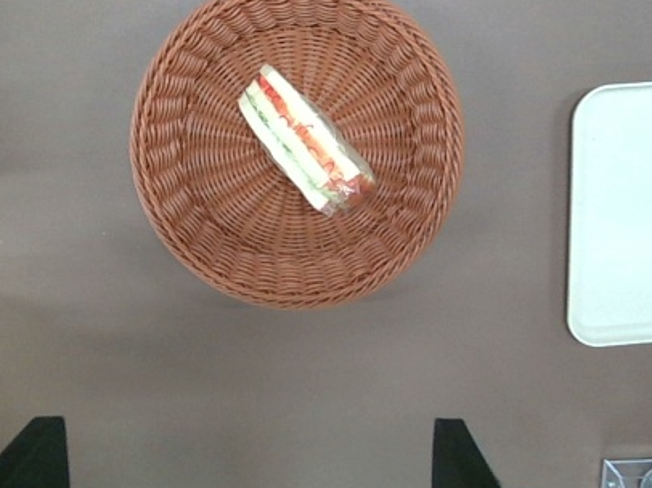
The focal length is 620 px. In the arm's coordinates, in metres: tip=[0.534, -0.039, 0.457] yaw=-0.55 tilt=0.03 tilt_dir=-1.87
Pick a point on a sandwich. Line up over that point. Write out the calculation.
Sandwich: at (301, 142)
Spot straight below the gripper: (282, 192)
Gap right in the image ≈ 0.017 m
Gap up in the image ≈ 0.053 m
Image right, in the arm's axes = (cos(yaw), sin(yaw)) = (cos(-0.55), sin(-0.55)) = (0.853, -0.523)
Image up, in the arm's axes = (-sin(yaw), cos(yaw)) = (0.523, 0.853)
Move = gap right · image right + gap up · image up = 0.017 · (0.853, -0.523) + 0.053 · (0.523, 0.853) = (0.042, 0.036) m
New position = tip + move = (0.534, -0.039) + (0.042, 0.036) = (0.576, -0.003) m
Length of the move = √(0.042² + 0.036²) = 0.055 m
Lined up already (within 0.02 m)? 0.055 ≥ 0.02, so no
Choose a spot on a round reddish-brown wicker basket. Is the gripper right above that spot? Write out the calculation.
Round reddish-brown wicker basket: at (187, 212)
Spot straight below the gripper: (282, 192)
Gap right in the image ≈ -0.090 m
Gap up in the image ≈ -0.016 m
Image right, in the arm's axes = (cos(yaw), sin(yaw)) = (cos(-0.55), sin(-0.55)) = (0.853, -0.523)
Image up, in the arm's axes = (-sin(yaw), cos(yaw)) = (0.523, 0.853)
Move = gap right · image right + gap up · image up = -0.090 · (0.853, -0.523) + (-0.016) · (0.523, 0.853) = (-0.085, 0.033) m
New position = tip + move = (0.534, -0.039) + (-0.085, 0.033) = (0.449, -0.006) m
Length of the move = √((-0.085)² + 0.033²) = 0.091 m
Lined up (within 0.02 m)? 0.091 ≥ 0.02, so no
